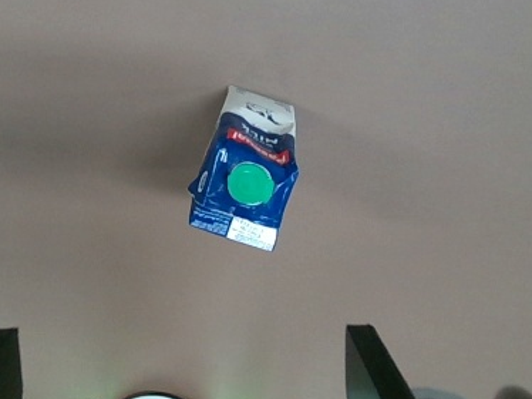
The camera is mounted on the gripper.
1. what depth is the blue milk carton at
The picture puts the blue milk carton at a depth of 16.5 inches.
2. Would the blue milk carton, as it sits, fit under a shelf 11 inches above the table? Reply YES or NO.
YES
